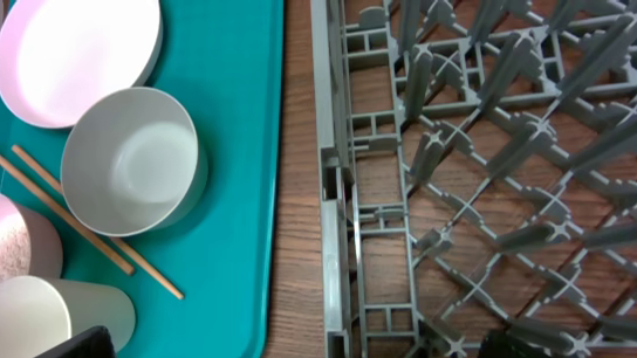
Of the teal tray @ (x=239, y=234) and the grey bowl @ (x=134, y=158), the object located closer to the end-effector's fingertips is the teal tray.
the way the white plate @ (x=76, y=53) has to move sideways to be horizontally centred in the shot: right.
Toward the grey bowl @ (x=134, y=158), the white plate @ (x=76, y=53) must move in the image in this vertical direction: down.
